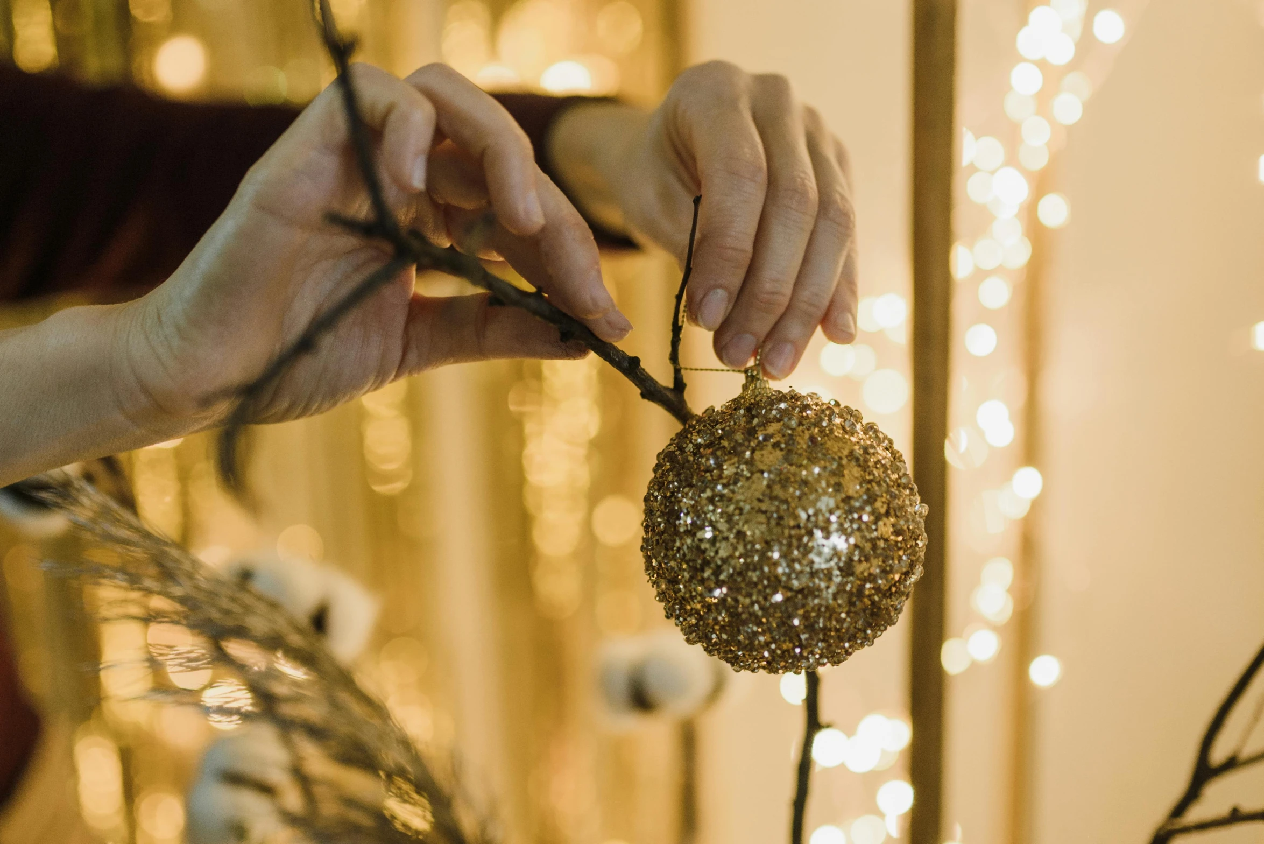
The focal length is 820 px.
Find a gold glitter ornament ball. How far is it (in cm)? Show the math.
Pixel: (783, 531)
Opposite edges: (714, 409), (848, 655)
Size in the image = √((848 - 714)² + (655 - 409)²) = 280 px
Real size ≈ 8.0 cm
Distance = focal length × real size / size in the image = 820 × 8.0 / 280 = 23.4 cm
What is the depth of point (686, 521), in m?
0.24
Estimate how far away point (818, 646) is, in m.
0.23
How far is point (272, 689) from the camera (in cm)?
28.1
